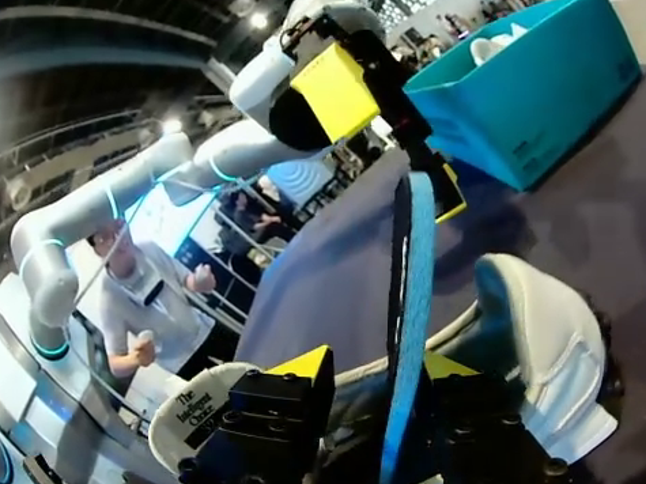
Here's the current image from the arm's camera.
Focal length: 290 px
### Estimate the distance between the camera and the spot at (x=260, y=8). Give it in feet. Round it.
It's 16 feet away.

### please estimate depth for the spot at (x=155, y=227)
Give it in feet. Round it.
Roughly 7 feet.

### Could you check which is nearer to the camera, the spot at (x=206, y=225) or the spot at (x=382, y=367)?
The spot at (x=382, y=367), by the look of it.

